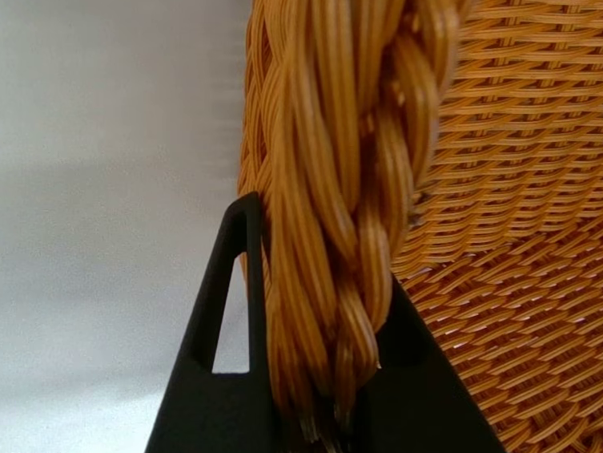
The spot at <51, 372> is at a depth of 188mm.
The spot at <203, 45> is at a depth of 147mm.
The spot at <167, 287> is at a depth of 189mm.
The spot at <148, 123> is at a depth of 152mm.
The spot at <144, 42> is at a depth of 139mm.
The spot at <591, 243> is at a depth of 216mm.
